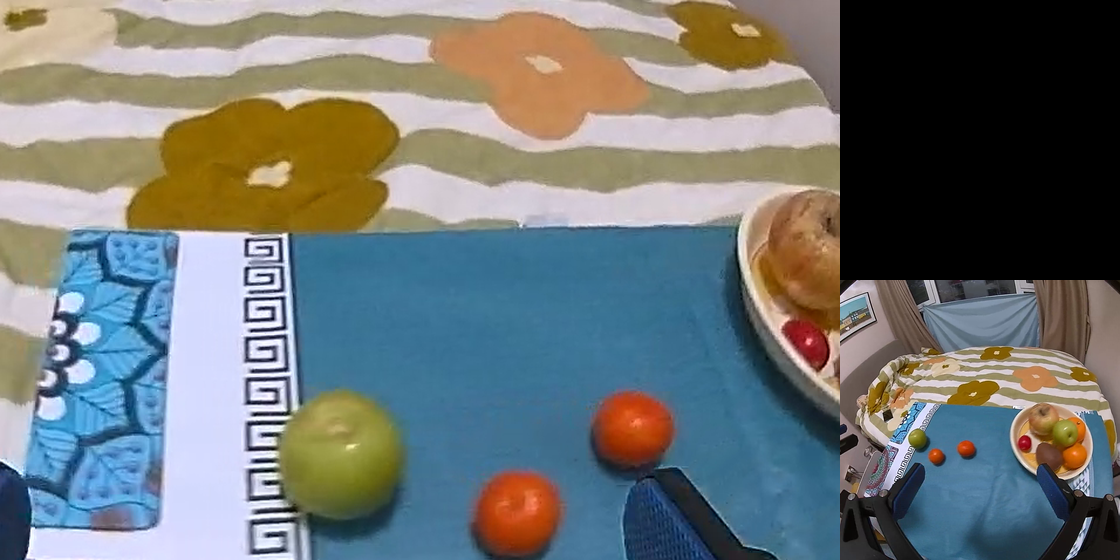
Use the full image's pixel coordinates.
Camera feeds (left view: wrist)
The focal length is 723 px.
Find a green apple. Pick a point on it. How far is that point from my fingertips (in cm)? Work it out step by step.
Where the fingertips would meet: pixel (328, 452), depth ≈ 13.1 cm
Green apple: pixel (342, 453), depth ≈ 27.0 cm
Forward = object depth - fingertip depth = 27.0 - 13.1 = 13.9 cm
Right of the fingertips ≈ 0.5 cm
Down from the fingertips ≈ 3.8 cm
Distance = sqrt(forward^2 + right^2 + down^2) = sqrt(13.9^2 + 0.5^2 + 3.8^2) = 14.4 cm
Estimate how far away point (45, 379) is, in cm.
33.4
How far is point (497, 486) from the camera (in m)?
0.281
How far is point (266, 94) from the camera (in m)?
0.817
